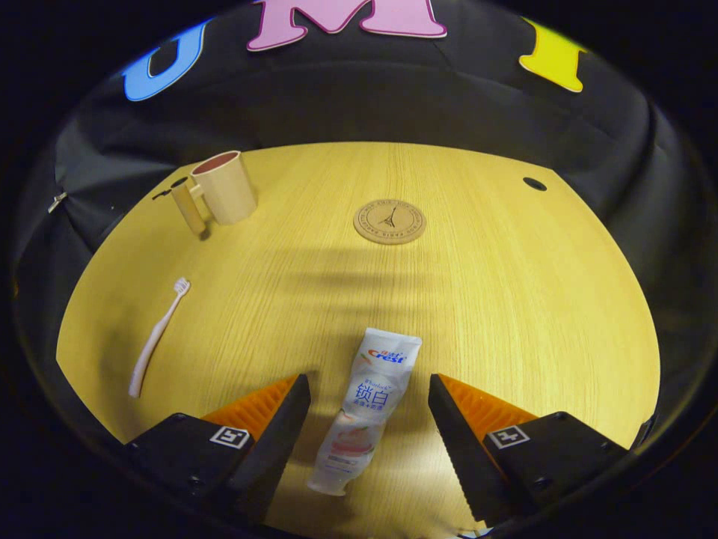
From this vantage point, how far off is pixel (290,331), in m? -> 0.215 m.
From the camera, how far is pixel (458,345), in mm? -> 194 mm.
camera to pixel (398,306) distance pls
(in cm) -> 22.7 cm.
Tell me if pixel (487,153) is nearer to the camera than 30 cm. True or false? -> False.
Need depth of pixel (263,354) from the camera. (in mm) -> 199 mm.
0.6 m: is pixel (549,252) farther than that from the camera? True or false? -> False.
